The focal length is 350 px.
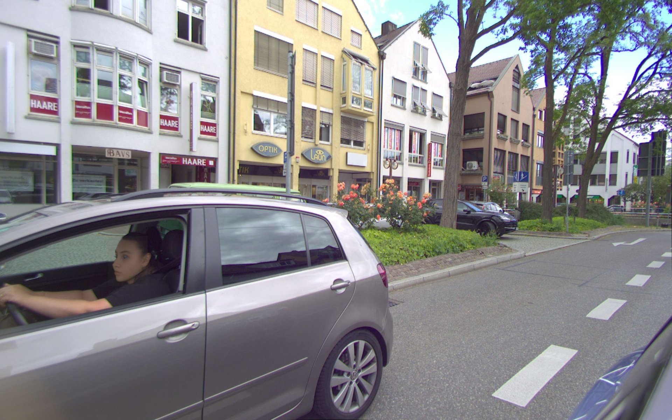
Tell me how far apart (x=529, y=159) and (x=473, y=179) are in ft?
33.3

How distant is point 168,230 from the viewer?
6.78 ft

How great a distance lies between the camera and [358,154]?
2405 cm

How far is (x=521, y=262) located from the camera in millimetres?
8856

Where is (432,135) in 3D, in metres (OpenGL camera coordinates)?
(8.80, 5.93, -30.31)

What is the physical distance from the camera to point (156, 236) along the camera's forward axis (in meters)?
1.98

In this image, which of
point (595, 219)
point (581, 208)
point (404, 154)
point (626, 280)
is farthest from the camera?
point (404, 154)

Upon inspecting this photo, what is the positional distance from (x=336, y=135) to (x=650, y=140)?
2166 centimetres

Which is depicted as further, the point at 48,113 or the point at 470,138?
the point at 470,138

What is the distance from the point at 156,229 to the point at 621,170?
6831cm

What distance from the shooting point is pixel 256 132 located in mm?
18957

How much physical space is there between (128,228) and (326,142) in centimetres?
2094

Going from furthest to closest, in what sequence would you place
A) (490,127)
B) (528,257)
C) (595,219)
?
1. (490,127)
2. (595,219)
3. (528,257)

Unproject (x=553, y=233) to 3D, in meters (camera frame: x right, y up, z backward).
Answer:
(10.37, -1.26, -16.22)

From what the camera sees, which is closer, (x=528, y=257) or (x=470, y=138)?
(x=528, y=257)

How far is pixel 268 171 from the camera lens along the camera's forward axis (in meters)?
22.2

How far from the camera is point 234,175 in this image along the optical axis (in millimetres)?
17977

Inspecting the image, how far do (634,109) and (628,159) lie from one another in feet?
147

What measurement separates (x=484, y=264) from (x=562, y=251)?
4573 mm

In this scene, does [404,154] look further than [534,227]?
Yes

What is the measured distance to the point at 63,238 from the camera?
4.88ft

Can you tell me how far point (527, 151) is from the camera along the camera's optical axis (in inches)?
1499

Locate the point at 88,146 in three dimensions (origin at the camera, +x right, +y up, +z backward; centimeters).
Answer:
(-1009, 236, -1438)
